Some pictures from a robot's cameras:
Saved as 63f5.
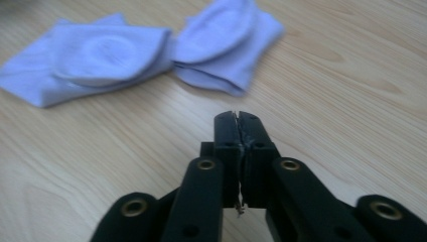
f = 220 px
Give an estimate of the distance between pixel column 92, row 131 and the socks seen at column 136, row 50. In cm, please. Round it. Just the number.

6

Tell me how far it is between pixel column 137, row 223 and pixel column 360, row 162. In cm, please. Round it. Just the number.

15

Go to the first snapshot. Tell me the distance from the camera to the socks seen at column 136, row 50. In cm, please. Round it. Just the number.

16

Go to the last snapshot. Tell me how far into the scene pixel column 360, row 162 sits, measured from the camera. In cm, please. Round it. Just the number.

15

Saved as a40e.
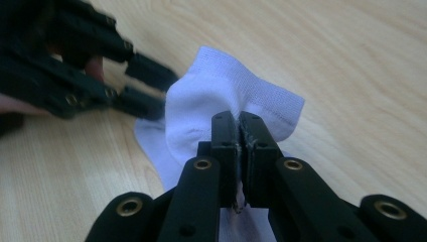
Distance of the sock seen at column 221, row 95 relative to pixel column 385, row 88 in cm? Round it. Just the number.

16

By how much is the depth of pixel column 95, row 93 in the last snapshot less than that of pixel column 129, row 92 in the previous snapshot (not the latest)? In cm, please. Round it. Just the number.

3

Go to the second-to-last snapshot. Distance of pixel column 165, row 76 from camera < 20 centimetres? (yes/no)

Yes

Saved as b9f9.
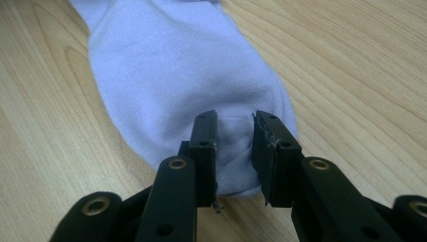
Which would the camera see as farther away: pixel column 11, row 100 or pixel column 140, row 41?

pixel column 11, row 100

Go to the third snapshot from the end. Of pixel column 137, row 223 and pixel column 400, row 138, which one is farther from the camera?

pixel column 400, row 138

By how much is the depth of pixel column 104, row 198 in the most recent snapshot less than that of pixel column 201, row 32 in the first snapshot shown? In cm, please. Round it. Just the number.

11

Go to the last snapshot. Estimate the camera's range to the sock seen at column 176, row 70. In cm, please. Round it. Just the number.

10

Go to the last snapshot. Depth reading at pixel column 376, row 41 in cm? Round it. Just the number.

14

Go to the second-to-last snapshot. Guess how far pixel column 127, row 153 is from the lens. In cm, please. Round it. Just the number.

18

